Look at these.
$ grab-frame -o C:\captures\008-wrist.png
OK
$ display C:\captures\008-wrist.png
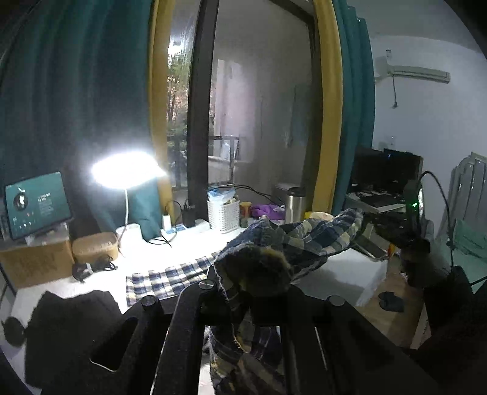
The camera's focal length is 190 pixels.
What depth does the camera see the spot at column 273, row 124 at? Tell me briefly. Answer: Maybe 884 mm.
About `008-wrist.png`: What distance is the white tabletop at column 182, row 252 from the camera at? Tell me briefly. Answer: The camera is 564 mm from the white tabletop at column 182, row 252.
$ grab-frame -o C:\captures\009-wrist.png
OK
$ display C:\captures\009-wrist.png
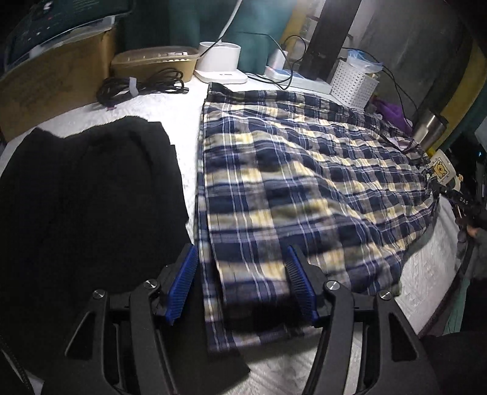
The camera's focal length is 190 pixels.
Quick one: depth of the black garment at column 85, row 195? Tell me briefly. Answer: Looks like 116 mm.
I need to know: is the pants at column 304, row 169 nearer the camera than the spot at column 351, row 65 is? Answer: Yes.
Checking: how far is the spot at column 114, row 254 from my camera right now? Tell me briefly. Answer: Close to 105 mm.
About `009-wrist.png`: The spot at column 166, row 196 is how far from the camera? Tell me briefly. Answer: The camera is 140 mm from the spot at column 166, row 196.
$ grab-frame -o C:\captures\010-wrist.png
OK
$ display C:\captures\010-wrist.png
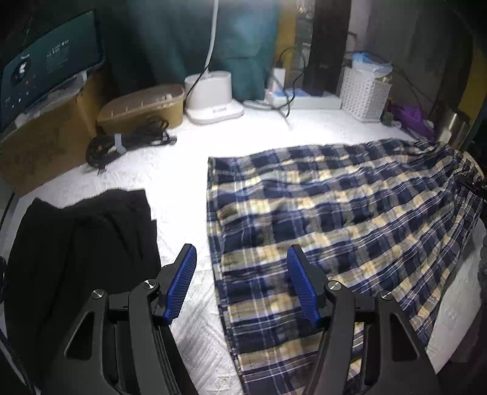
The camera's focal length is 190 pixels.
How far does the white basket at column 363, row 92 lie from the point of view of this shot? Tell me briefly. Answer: Roughly 296 mm from the viewpoint.
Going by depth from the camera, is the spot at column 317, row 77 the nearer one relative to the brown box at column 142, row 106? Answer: No.
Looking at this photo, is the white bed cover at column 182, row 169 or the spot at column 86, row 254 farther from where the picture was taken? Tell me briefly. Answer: The white bed cover at column 182, row 169 is further away.
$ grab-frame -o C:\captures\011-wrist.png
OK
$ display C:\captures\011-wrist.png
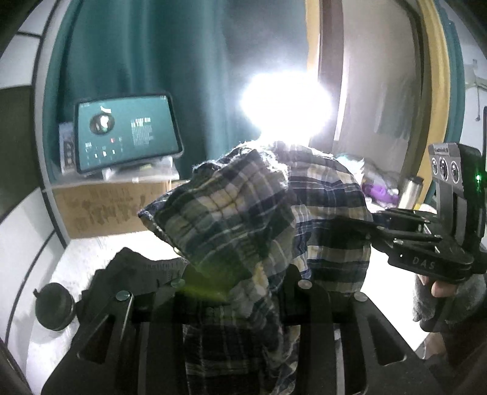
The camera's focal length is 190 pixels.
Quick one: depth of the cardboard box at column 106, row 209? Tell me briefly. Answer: I'd estimate 302 mm.
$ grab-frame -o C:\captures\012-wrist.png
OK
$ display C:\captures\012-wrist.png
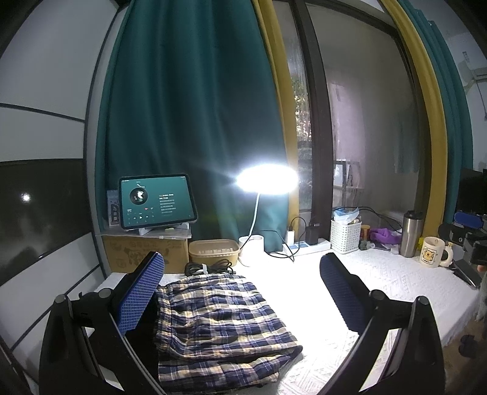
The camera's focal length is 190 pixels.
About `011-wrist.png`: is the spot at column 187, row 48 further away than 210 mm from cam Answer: Yes.
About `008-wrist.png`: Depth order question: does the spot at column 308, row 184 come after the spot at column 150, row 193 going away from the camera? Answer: Yes.
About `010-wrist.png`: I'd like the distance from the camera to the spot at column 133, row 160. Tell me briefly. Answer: 237 mm or so.
